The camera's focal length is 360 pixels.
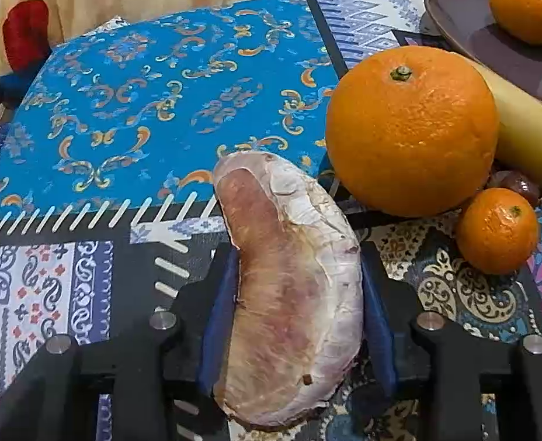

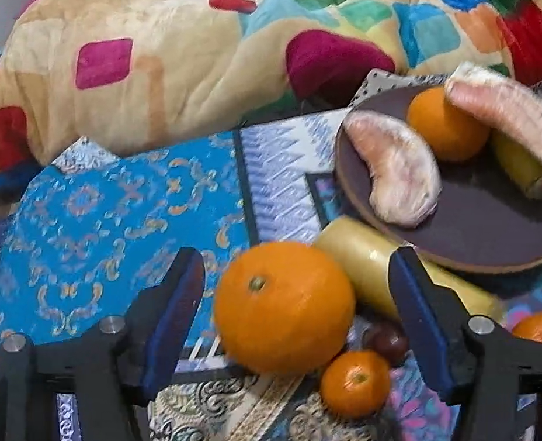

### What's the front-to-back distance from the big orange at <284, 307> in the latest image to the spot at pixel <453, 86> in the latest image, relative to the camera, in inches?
2.4 in, approximately.

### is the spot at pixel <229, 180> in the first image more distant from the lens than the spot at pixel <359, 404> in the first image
yes

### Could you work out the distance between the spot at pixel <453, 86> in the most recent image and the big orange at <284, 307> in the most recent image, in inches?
The distance is about 7.1 in.

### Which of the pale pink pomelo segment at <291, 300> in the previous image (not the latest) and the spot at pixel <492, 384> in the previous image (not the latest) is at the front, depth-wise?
The nearer one is the spot at pixel <492, 384> in the previous image (not the latest).

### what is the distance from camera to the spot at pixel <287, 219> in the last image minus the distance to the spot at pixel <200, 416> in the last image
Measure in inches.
2.8 in.

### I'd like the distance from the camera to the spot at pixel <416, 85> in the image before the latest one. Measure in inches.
About 4.0 in from the camera.

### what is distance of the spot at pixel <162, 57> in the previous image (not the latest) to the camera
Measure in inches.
Close to 7.7 in.

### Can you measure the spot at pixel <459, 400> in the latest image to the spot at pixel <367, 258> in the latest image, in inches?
They're about 4.6 in apart.

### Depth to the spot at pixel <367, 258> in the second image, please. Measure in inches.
7.0 in or so.

